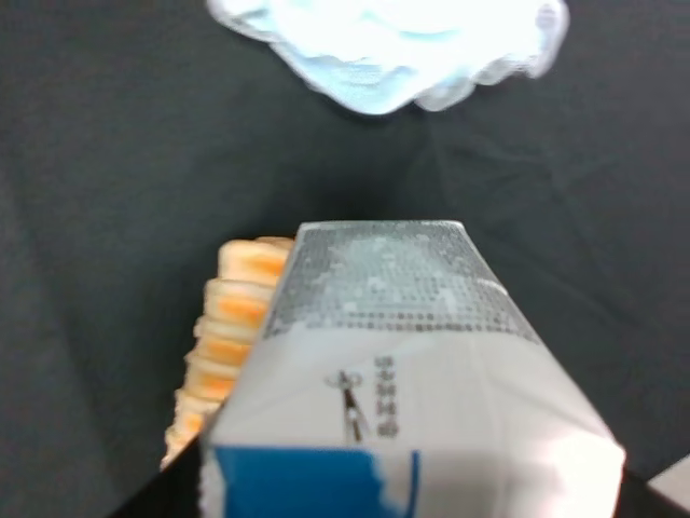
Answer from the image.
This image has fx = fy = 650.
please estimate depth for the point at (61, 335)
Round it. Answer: ~0.27m
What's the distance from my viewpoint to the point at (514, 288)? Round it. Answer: ~0.38m
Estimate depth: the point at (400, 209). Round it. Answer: ~0.34m
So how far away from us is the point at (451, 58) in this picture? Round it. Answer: ~0.33m
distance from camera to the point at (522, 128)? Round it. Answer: ~0.37m
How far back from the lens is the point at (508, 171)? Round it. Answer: ~0.37m
